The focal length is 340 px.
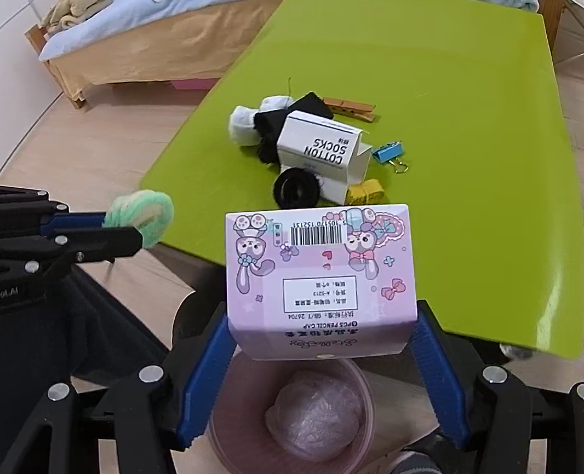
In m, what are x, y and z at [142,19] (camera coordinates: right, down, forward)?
(-0.463, -0.637, 0.779)

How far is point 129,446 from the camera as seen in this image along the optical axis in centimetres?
5.4

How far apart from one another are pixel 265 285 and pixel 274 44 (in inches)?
18.25

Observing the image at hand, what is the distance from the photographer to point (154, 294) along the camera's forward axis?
0.755 meters

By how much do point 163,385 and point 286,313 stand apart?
47 millimetres

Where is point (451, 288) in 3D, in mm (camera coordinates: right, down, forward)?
(112, 37, 218)

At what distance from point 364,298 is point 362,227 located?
0.023 meters

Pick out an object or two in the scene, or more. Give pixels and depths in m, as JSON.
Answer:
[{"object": "pink bin", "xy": [291, 423], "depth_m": 0.515}, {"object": "pencil-cap box", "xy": [318, 275], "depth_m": 0.109}]

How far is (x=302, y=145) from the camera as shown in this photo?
10.14 inches

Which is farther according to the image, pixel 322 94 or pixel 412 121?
pixel 322 94

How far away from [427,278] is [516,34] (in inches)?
17.11

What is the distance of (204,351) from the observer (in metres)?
0.091

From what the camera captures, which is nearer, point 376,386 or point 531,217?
point 531,217

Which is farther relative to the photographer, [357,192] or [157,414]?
[357,192]

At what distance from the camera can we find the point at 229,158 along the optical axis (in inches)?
13.30

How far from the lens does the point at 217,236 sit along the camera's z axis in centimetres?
29.0

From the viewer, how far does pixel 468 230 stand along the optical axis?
23.7cm

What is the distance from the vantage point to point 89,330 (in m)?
0.323
